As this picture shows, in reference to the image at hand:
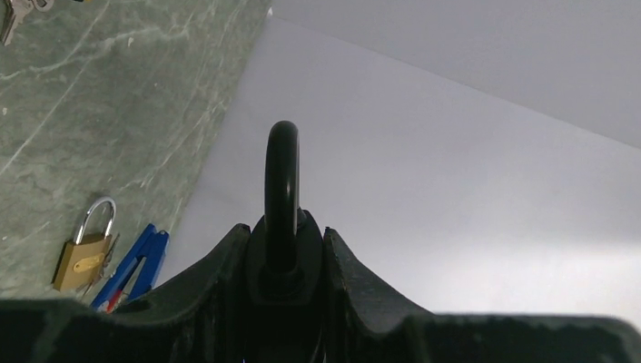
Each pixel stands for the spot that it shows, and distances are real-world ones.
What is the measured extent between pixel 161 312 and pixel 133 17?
1.219 feet

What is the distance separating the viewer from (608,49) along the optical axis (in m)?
0.557

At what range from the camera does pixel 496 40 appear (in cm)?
62.5

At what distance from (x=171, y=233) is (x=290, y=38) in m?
0.441

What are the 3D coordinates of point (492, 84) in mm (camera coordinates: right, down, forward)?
(324, -182, 752)

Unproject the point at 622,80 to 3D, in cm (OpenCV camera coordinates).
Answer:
(45.8, -15.4, 60.9)

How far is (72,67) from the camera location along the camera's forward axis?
12.13 inches

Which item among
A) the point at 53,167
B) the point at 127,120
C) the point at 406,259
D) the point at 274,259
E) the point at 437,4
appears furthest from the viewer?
the point at 406,259

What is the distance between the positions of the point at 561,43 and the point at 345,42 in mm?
372

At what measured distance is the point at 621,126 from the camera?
0.724 meters

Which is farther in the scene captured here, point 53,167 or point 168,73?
point 168,73

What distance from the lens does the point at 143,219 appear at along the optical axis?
54.0 cm

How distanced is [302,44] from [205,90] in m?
0.279

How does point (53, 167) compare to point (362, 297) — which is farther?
point (53, 167)

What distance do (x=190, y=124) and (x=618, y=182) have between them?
2.583ft

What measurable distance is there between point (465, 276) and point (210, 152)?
526 millimetres

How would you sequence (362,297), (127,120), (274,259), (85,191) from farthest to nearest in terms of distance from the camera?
(127,120) > (85,191) > (274,259) > (362,297)

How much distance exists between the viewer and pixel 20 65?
26.1 centimetres

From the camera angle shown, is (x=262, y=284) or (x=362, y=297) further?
(x=262, y=284)

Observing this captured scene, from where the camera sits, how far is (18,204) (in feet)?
0.996

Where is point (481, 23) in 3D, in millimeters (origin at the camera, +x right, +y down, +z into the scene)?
(242, -238, 599)

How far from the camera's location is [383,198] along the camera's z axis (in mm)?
753

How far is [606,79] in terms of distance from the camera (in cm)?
61.9
